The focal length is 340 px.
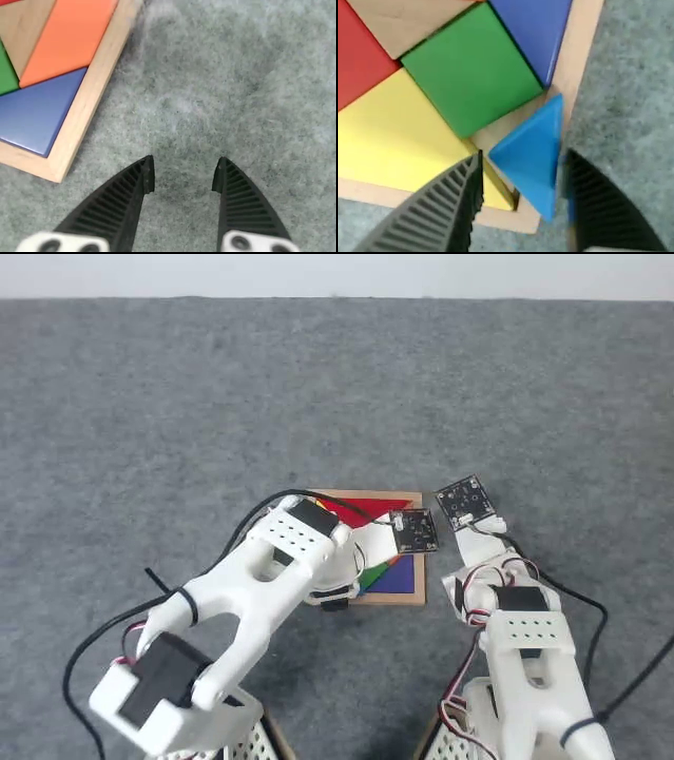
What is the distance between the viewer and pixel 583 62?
0.112m

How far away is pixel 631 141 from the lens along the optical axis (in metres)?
0.132

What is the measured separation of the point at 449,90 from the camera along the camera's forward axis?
0.117 m

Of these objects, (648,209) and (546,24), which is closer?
(546,24)

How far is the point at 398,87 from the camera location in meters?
0.119

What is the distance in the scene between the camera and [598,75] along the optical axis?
122 millimetres

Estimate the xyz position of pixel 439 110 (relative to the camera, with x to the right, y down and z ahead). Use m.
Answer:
(-0.024, -0.005, 0.121)

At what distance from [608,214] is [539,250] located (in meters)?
0.076

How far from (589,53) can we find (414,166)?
3.07 inches

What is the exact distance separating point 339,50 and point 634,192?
12.5cm

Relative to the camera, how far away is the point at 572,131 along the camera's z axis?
13.2 centimetres

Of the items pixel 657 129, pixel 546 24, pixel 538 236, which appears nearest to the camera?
pixel 546 24

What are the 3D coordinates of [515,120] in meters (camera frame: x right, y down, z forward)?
(0.004, -0.002, 0.129)

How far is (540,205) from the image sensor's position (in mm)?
129

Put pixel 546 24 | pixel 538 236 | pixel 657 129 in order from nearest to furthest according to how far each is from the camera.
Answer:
pixel 546 24
pixel 657 129
pixel 538 236

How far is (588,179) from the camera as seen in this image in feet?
0.348

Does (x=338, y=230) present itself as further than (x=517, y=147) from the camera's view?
Yes

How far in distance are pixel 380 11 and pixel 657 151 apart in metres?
0.113

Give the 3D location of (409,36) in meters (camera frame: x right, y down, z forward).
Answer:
(-0.031, -0.029, 0.110)

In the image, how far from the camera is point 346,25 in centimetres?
11.1

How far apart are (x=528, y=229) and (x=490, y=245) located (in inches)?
1.04

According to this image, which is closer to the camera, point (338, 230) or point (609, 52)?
point (609, 52)

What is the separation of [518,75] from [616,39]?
0.037m
